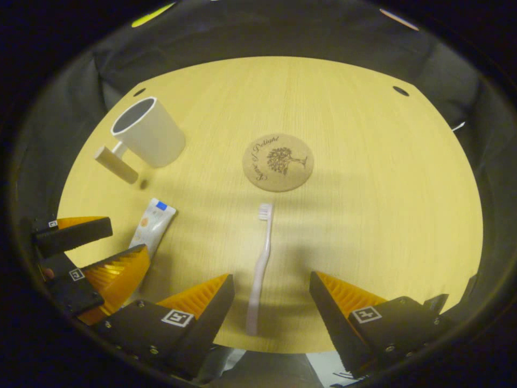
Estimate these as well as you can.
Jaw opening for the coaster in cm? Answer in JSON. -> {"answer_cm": 9.4}
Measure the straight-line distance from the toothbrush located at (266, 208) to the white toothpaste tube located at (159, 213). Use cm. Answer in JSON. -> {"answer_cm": 13.9}
